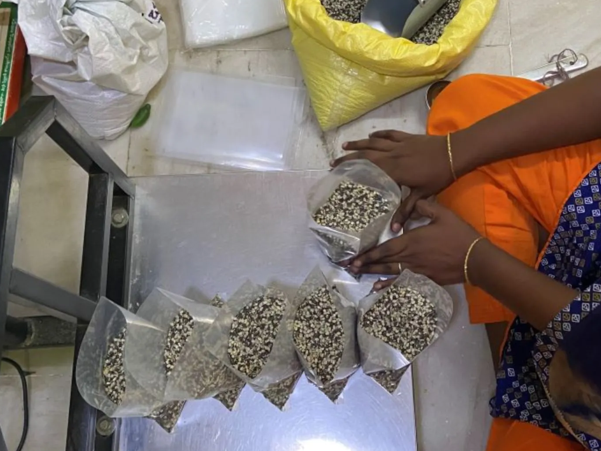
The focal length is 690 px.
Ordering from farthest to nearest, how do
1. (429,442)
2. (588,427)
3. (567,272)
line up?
(429,442) → (567,272) → (588,427)

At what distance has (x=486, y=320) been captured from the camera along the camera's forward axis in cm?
100

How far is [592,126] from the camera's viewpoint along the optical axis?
2.79 feet

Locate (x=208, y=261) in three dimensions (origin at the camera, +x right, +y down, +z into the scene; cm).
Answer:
(-13, 5, 104)

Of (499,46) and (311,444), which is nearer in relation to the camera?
(311,444)

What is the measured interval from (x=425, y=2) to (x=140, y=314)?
661mm

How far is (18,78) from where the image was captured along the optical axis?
1241mm

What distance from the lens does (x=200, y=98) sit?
50.3 inches

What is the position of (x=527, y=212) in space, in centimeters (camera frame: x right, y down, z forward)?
(33, -2, 99)

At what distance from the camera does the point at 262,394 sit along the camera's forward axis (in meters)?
0.97

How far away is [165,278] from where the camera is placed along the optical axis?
105 cm

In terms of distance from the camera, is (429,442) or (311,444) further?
(429,442)

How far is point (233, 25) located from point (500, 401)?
0.80 m

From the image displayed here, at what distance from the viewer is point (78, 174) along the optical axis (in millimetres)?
1289

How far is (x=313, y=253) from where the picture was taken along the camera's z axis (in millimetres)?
1032

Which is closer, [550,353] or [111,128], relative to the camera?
[550,353]

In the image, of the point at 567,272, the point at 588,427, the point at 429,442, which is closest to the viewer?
the point at 588,427

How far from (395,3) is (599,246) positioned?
529 mm

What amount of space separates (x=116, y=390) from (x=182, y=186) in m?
0.32

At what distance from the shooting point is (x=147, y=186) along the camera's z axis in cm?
106

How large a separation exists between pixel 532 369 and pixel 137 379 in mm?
508

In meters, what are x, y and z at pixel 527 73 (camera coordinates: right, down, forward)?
(0.41, -0.28, 1.21)

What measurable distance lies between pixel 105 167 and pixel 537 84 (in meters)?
0.64
